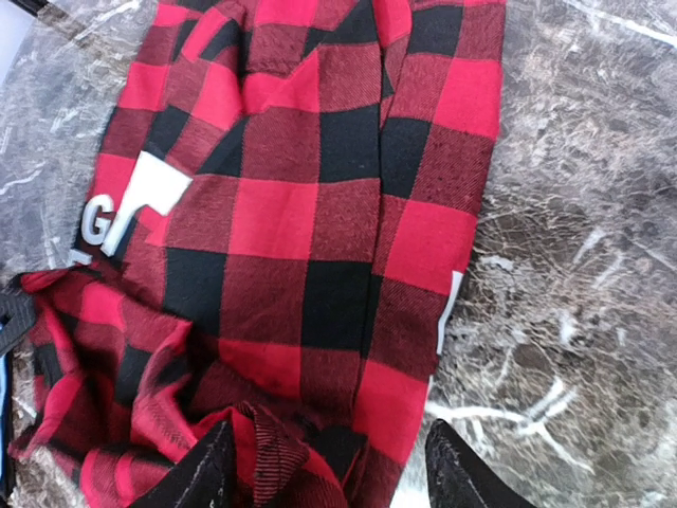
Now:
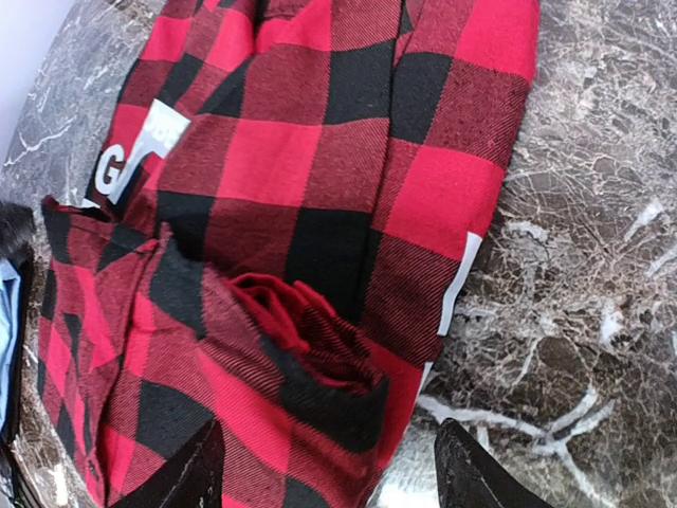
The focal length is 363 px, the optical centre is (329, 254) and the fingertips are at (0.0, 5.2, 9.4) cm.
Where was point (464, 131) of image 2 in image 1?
[444, 187]
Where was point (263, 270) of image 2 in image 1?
[283, 317]
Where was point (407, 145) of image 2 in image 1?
[396, 200]
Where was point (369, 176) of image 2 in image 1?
[367, 230]
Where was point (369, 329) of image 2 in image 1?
[379, 355]
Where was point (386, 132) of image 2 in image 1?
[378, 191]
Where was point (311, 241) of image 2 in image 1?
[322, 289]
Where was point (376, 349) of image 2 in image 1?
[387, 372]
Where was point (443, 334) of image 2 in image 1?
[440, 353]
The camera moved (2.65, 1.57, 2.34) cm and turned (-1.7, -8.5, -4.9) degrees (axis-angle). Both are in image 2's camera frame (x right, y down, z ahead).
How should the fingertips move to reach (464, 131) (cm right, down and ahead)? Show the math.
Same point in image 1: (444, 187)
Lens distortion: too large to triangulate
Depth by eye ≈ 12.0 cm
Right of the camera ≈ 4.9 cm
Down from the camera ≈ -4.4 cm
Offset = (right, down, depth) - fingertips = (4.9, -4.4, 12.0) - (0.0, 5.2, 9.4) = (4.9, -9.6, 2.6) cm
Between the fingers? no
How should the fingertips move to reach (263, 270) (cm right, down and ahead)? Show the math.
Same point in image 1: (283, 317)
Lens distortion: small
Corrected for the turn = (283, 317) rotated by (1.7, 8.5, 4.9) degrees = (332, 304)
Disparity in x = 332 - 263 = 69 px
Pixels from centre = 332 - 329 = 3 px
Depth = (focal length × move right - pixels from centre × move ahead) / disparity = (363 × 2.65 - 3 × 2.34) / 69 = (961.95 - 7.02) / 69 = 954.93 / 69 = 13.8 cm
Right of the camera = (x - centre x) × depth / focal length = (263 - 329) × 13.8 / 363 = -2.5 cm
Down from the camera = (y - centre y) × depth / focal length = (270 - 254) × 13.8 / 363 = 0.6 cm
Offset = (right, down, depth) - fingertips = (-2.5, 0.6, 13.8) - (0.0, 5.2, 9.4) = (-2.5, -4.6, 4.4) cm
Between the fingers? no
